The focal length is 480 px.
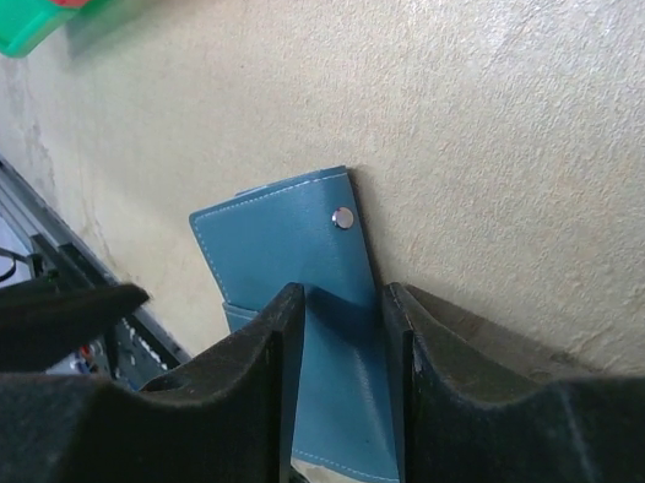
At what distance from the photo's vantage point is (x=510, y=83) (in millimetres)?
105

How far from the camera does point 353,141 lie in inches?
5.77

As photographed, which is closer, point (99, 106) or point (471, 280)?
point (471, 280)

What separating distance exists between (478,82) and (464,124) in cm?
1.0

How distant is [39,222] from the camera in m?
0.524

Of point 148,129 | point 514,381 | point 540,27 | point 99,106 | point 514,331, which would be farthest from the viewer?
point 99,106

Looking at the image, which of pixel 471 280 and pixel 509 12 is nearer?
pixel 509 12

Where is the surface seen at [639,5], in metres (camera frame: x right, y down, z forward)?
(0.057, -0.043, 0.083)

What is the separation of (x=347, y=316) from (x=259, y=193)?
50mm

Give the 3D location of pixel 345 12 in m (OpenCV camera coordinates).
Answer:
(0.006, -0.065, 0.135)

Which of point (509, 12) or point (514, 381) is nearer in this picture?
point (514, 381)

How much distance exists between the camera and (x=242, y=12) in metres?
0.170

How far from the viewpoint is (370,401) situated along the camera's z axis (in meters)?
0.154

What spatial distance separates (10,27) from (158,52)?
4.02 inches

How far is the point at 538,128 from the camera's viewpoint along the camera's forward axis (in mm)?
103

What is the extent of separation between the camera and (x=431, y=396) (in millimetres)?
66

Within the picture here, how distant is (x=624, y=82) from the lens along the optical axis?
0.290 ft

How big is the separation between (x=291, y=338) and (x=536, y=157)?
0.229 feet

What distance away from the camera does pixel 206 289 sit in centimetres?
25.7

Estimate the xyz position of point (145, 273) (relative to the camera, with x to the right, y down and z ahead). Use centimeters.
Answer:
(-11.7, 2.1, 32.3)

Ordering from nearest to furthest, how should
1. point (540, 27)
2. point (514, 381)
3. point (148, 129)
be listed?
point (514, 381), point (540, 27), point (148, 129)

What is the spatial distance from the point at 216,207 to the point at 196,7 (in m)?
0.081

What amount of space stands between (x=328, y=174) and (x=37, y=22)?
0.188 metres
